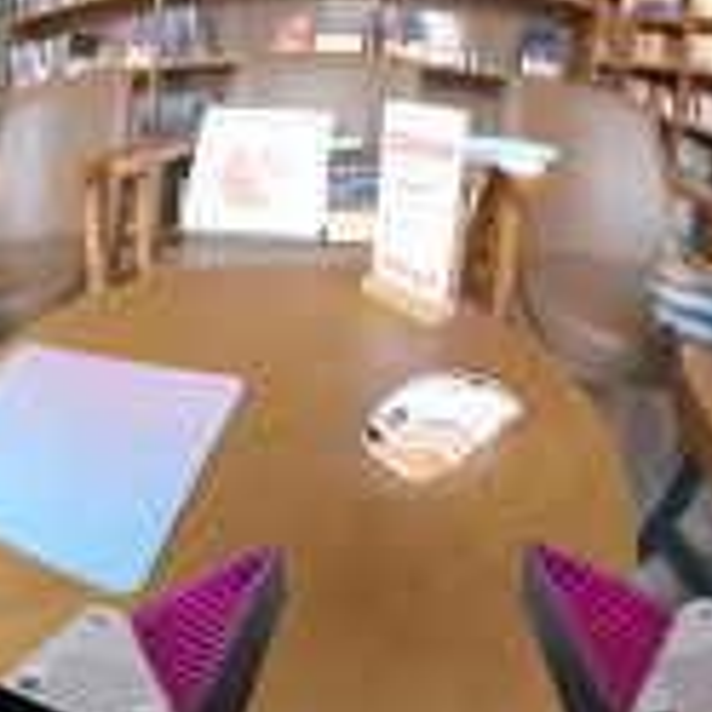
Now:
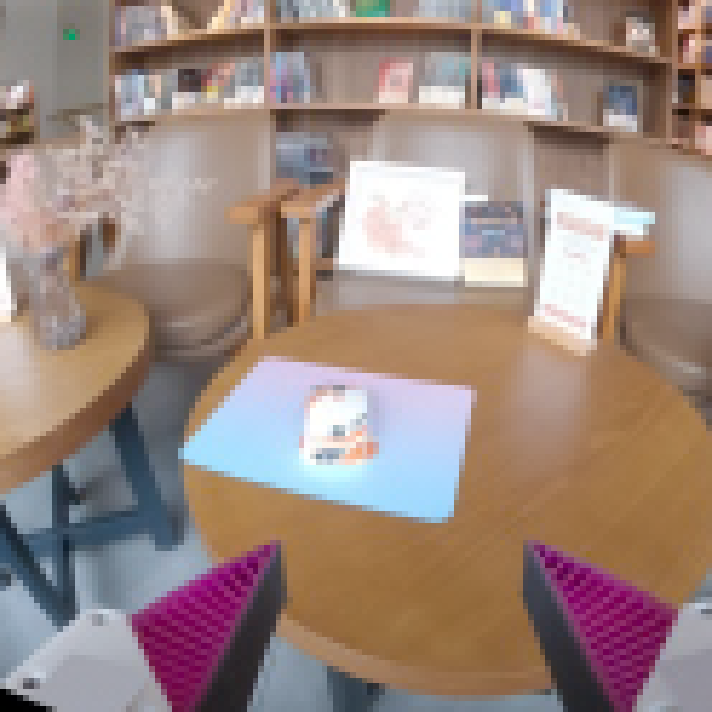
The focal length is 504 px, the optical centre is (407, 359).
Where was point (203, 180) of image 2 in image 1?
[61, 146]
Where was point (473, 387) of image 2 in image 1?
[245, 376]
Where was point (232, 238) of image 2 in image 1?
[77, 205]
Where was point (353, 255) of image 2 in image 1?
[203, 215]
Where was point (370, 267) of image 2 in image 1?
[222, 227]
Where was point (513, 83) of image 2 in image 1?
[417, 27]
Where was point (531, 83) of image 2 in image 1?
[436, 27]
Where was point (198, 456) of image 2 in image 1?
out of view
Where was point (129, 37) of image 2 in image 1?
[26, 7]
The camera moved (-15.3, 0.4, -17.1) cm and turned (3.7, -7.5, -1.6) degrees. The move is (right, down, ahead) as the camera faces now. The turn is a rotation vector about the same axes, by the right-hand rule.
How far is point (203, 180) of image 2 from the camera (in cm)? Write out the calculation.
In image 1: (61, 146)
Lens distortion: too large to triangulate
Estimated depth ≈ 122.3 cm
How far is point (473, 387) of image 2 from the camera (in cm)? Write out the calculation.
In image 1: (245, 376)
Lens distortion: small
Without the rotation = (245, 376) rotated by (-3.7, 7.5, 1.6) degrees = (314, 404)
Shift in x = 314 − 473 = -159 px
Pixels from centre = 314 − 407 = -93 px
Depth = (focal length × move right − pixels from centre × move ahead) ÷ shift = (504 × (-15.3) − (-93) × (-17.1)) ÷ (-159) = (-7711.2 − 1590.3) ÷ (-159) = -9301.5 ÷ (-159) = 58.5 cm
